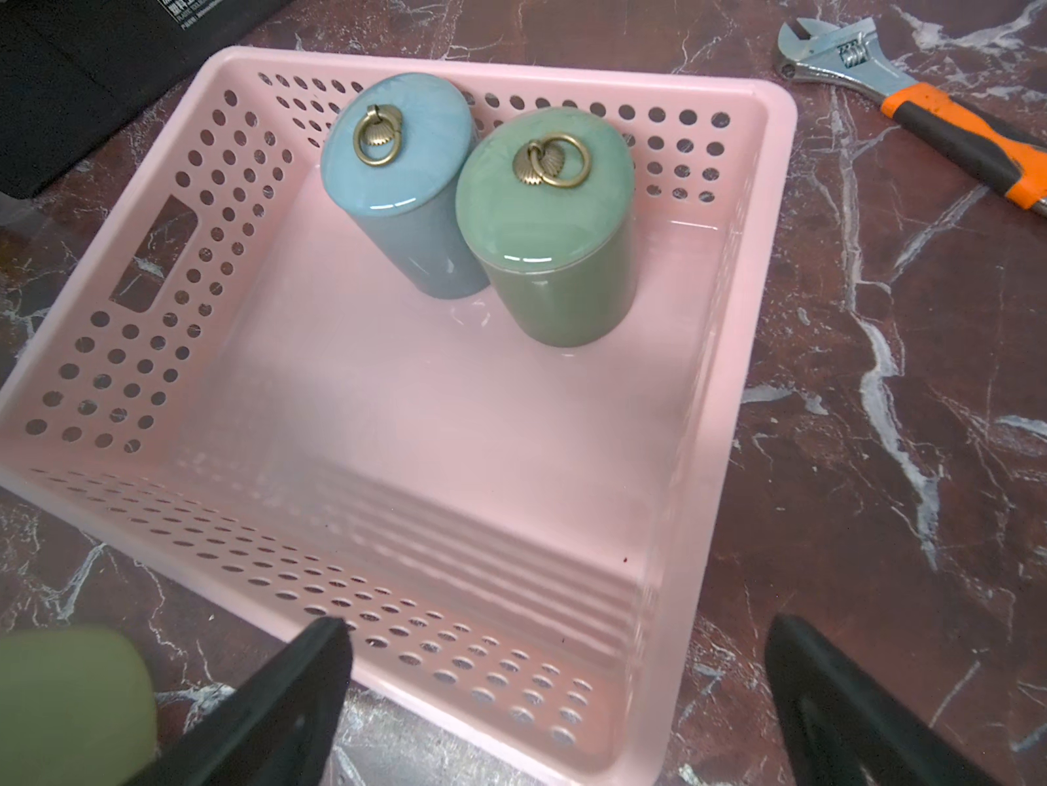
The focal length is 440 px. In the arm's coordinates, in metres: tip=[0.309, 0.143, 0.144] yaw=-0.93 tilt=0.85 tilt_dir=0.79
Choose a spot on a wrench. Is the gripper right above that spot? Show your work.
Wrench: at (1004, 156)
Spot straight below the gripper: (601, 602)
Offset right in the picture ~ 0.218 m
Offset up in the picture ~ 0.203 m
Picture right, in the arm's axes = (cos(yaw), sin(yaw)) = (cos(-0.93), sin(-0.93)) = (0.598, -0.802)
Picture up, in the arm's axes = (-sin(yaw), cos(yaw)) = (0.802, 0.598)
Move = offset right * picture right + offset up * picture up = 0.218 * (0.598, -0.802) + 0.203 * (0.802, 0.598) = (0.293, -0.053) m
Target = tip + move = (0.309, 0.143) + (0.293, -0.053) = (0.602, 0.090) m
Distance to move = sqrt(0.293**2 + (-0.053)**2) = 0.298 m
Lined up (within 0.02 m)? 0.298 >= 0.02, so no
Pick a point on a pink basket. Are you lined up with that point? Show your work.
Pink basket: at (319, 437)
Spot straight below the gripper: (601, 602)
Offset right in the picture ~ -0.171 m
Offset up in the picture ~ 0.083 m
Picture right, in the arm's axes = (cos(yaw), sin(yaw)) = (cos(-0.93), sin(-0.93)) = (0.598, -0.802)
Picture up, in the arm's axes = (-sin(yaw), cos(yaw)) = (0.802, 0.598)
Move = offset right * picture right + offset up * picture up = -0.171 * (0.598, -0.802) + 0.083 * (0.802, 0.598) = (-0.036, 0.187) m
Target = tip + move = (0.309, 0.143) + (-0.036, 0.187) = (0.273, 0.330) m
Distance to move = sqrt((-0.036)**2 + 0.187**2) = 0.190 m
Lined up (within 0.02 m)? 0.190 >= 0.02, so no
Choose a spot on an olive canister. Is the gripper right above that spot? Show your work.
Olive canister: at (546, 189)
Spot straight below the gripper: (601, 602)
Offset right in the picture ~ -0.011 m
Offset up in the picture ~ 0.147 m
Picture right, in the arm's axes = (cos(yaw), sin(yaw)) = (cos(-0.93), sin(-0.93)) = (0.598, -0.802)
Picture up, in the arm's axes = (-sin(yaw), cos(yaw)) = (0.802, 0.598)
Move = offset right * picture right + offset up * picture up = -0.011 * (0.598, -0.802) + 0.147 * (0.802, 0.598) = (0.111, 0.097) m
Target = tip + move = (0.309, 0.143) + (0.111, 0.097) = (0.420, 0.240) m
Distance to move = sqrt(0.111**2 + 0.097**2) = 0.147 m
Lined up (within 0.02 m)? 0.147 >= 0.02, so no
